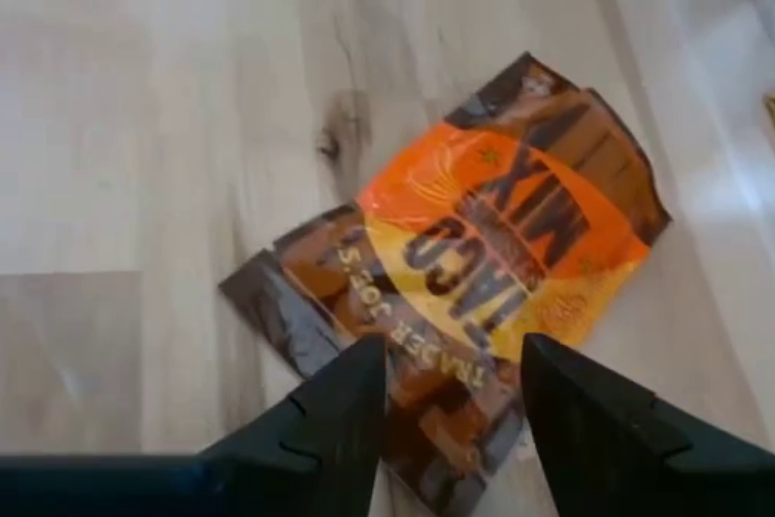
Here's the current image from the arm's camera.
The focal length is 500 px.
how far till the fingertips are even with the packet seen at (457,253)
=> about 28 mm
